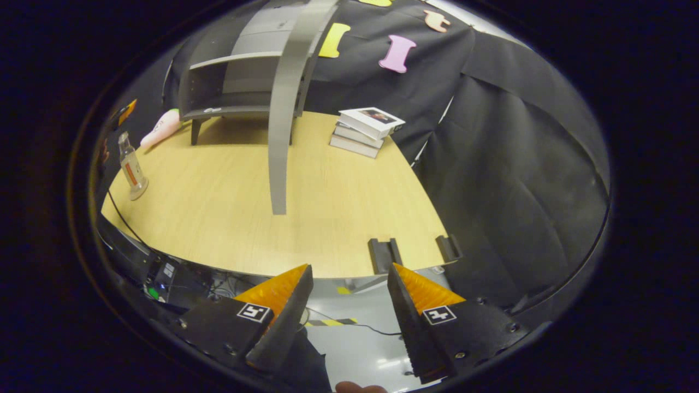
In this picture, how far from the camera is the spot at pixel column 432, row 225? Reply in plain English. The estimated depth of the spot at pixel column 432, row 225 from the camera is 0.421 m.
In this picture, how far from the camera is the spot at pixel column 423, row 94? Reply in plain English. The estimated depth of the spot at pixel column 423, row 94 from the camera is 0.679 m.
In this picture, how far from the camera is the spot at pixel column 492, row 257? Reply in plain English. The estimated depth of the spot at pixel column 492, row 257 from the camera is 0.699 m.
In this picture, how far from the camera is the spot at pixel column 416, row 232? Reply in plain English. The estimated depth of the spot at pixel column 416, row 232 from the camera is 0.390 m.
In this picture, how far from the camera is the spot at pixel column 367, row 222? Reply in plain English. The estimated depth of the spot at pixel column 367, row 222 from the camera is 0.376 m.
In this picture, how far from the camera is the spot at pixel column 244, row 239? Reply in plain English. The estimated depth of the spot at pixel column 244, row 239 from the camera is 0.281 m.
